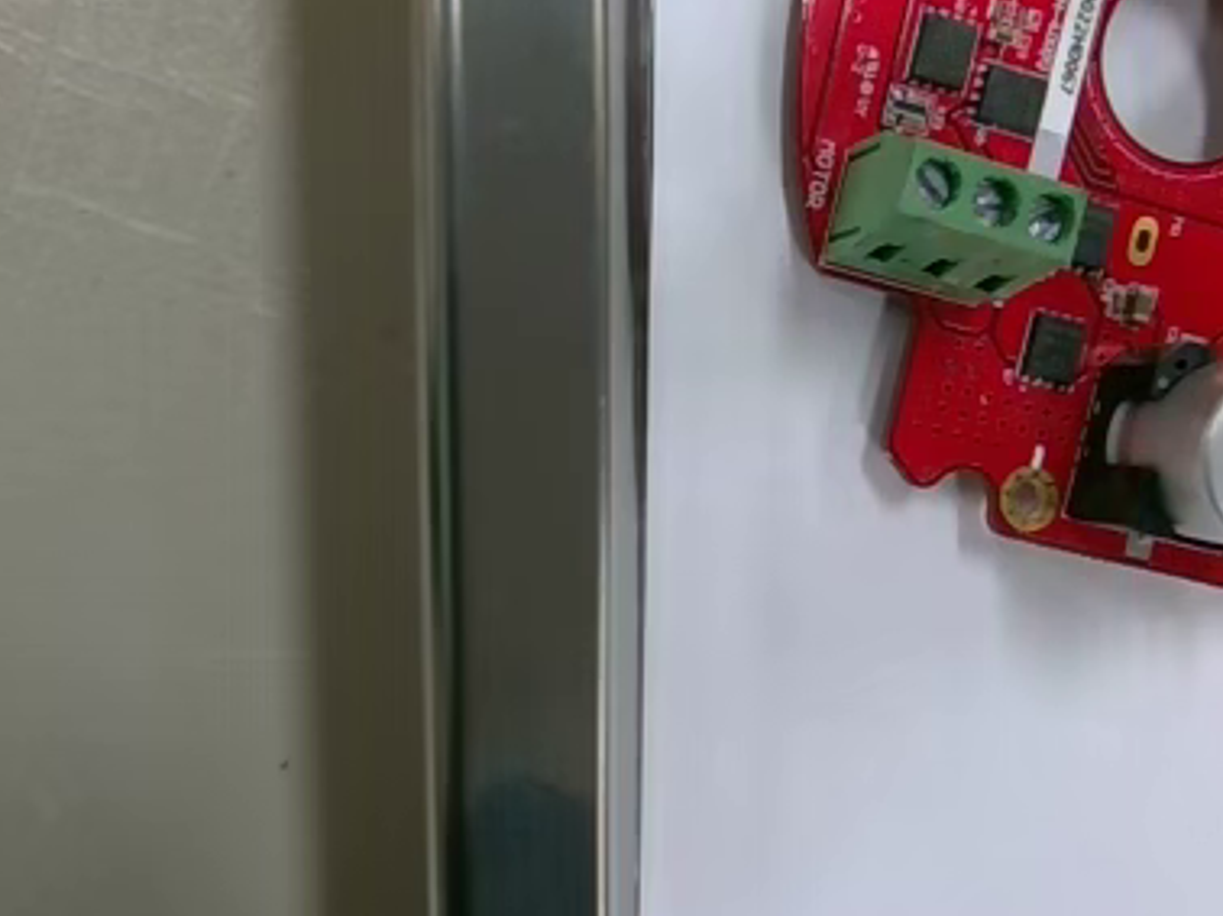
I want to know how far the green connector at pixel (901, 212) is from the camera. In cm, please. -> About 10.1cm.
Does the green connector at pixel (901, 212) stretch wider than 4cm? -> Nope.
